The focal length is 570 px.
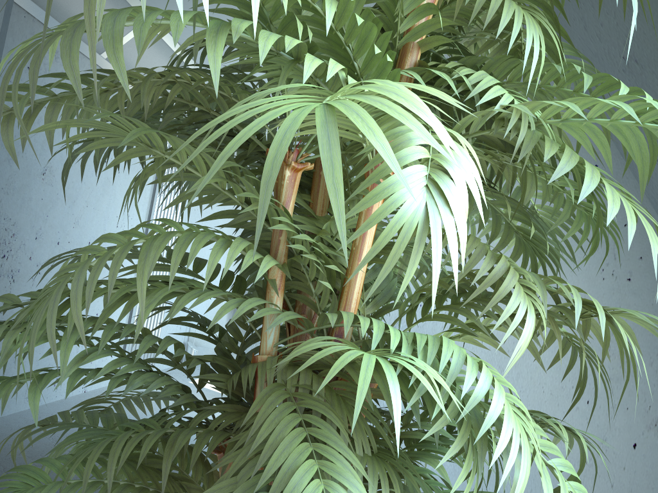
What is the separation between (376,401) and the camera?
908mm

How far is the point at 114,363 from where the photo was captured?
69cm

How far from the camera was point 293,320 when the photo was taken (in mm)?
722

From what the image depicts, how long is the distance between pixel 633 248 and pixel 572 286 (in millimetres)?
1197

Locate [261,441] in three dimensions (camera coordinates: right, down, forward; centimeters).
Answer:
(-7, 19, 55)

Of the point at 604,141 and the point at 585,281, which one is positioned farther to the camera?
the point at 585,281

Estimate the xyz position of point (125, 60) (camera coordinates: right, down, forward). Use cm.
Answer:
(-72, -66, 201)

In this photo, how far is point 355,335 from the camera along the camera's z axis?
89 centimetres

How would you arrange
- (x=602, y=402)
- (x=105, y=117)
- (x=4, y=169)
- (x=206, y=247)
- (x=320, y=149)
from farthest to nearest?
(x=4, y=169) > (x=206, y=247) > (x=602, y=402) > (x=105, y=117) > (x=320, y=149)

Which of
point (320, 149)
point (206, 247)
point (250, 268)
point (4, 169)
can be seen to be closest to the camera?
point (320, 149)

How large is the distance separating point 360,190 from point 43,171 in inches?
74.8

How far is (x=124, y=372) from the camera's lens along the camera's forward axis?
68cm

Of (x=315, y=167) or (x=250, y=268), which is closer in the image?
(x=315, y=167)

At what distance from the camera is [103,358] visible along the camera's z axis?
6.30 ft

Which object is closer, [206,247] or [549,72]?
[549,72]

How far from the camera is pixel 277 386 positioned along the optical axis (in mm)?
629

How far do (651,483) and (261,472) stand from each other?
1.55 metres

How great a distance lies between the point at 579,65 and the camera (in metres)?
1.02

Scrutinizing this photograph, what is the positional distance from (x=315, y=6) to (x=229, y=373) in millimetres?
502

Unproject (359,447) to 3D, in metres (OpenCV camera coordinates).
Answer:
(0.03, 0.21, 0.60)

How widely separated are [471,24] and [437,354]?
0.61 m

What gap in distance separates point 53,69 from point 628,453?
227cm

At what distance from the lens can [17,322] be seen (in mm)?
615
